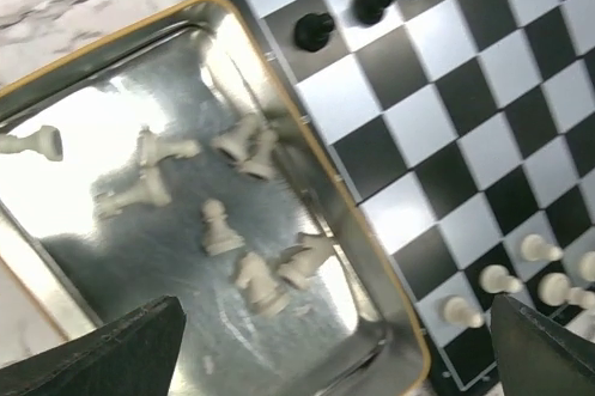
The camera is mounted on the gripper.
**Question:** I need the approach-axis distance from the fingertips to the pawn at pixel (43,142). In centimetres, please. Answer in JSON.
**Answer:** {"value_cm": 7.9}

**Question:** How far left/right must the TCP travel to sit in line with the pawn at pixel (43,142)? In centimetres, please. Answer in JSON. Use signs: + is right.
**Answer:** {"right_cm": -11.6}

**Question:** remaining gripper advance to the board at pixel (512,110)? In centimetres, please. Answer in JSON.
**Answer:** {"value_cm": 15.4}

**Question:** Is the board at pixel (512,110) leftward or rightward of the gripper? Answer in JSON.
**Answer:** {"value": "right"}

